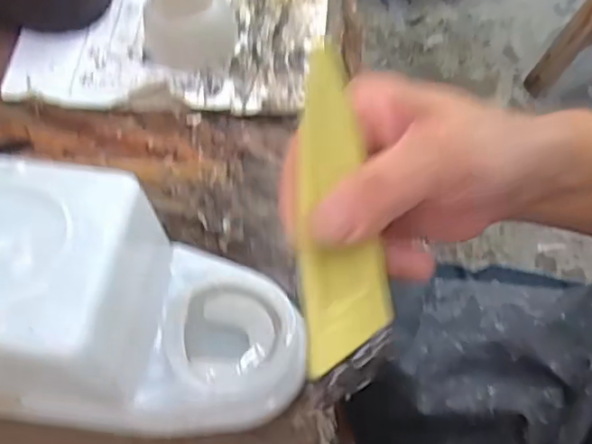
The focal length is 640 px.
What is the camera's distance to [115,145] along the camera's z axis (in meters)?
0.469

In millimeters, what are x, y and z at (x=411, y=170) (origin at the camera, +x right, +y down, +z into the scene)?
(42, -18, 232)

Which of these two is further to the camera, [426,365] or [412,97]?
[426,365]

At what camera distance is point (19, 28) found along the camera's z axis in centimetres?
51.1

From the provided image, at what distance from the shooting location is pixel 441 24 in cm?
147.5

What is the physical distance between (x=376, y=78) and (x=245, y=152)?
21.3cm

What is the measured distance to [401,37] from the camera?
1418 millimetres

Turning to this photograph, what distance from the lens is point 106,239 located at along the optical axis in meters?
0.303

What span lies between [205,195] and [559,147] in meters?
0.247

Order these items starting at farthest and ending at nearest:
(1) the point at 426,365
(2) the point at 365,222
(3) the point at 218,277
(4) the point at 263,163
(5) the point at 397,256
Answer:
(1) the point at 426,365 → (4) the point at 263,163 → (3) the point at 218,277 → (5) the point at 397,256 → (2) the point at 365,222

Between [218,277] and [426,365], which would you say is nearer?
[218,277]

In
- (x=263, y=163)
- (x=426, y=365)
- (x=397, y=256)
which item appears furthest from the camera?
(x=426, y=365)

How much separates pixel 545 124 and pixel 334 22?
0.891 ft

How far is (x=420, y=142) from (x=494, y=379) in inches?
13.38

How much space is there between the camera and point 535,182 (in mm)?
284

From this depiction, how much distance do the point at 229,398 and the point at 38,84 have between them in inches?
11.38

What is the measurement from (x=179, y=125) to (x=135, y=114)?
0.035 metres

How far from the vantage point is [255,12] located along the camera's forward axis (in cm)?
52.6

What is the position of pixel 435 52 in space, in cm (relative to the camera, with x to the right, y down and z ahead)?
(31.2, -37.3, 143.5)

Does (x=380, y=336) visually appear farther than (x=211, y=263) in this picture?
No

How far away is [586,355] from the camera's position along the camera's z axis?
51.1 centimetres

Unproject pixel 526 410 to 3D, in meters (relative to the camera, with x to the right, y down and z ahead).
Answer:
(0.182, 0.148, 0.485)

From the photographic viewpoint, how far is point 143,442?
1.191 feet
